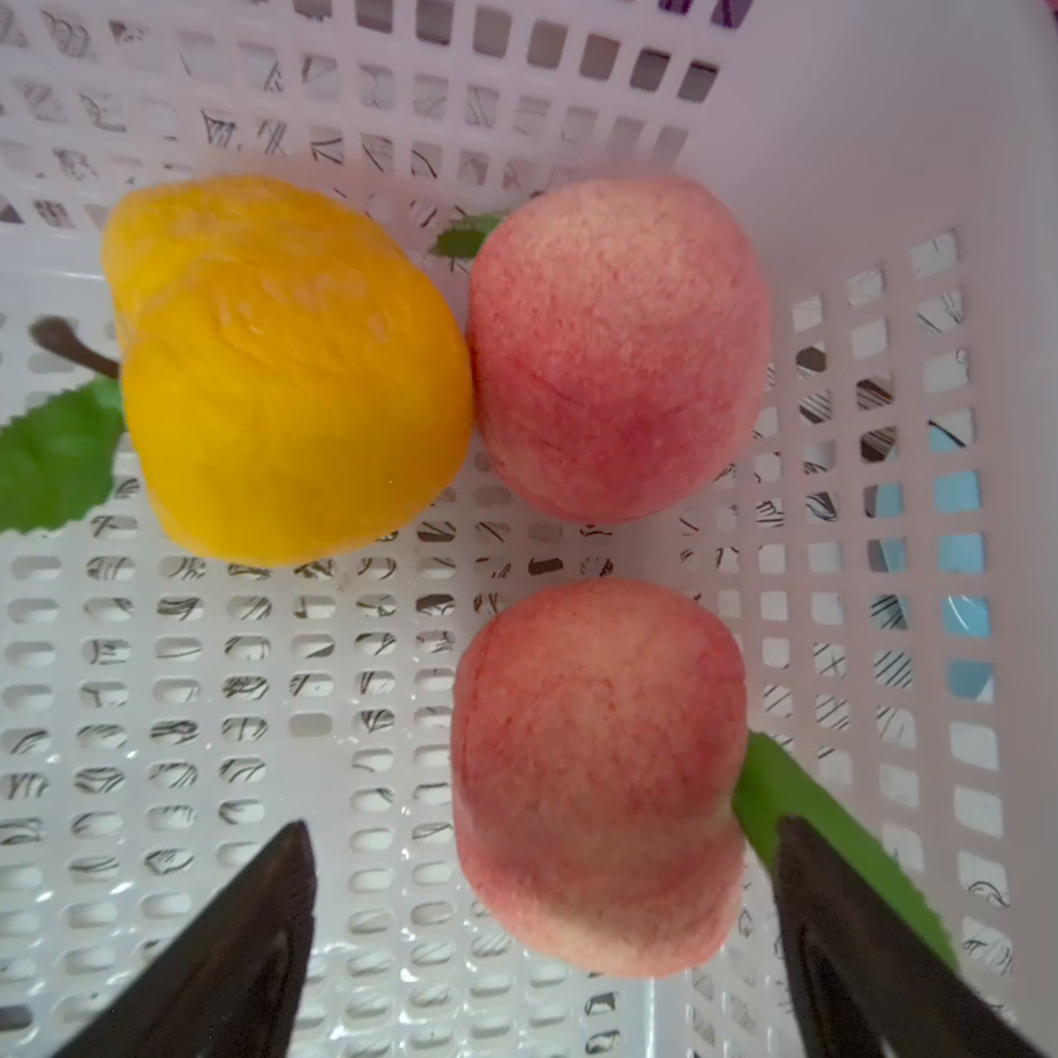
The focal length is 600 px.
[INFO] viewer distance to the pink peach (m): 0.104
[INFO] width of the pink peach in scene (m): 0.055
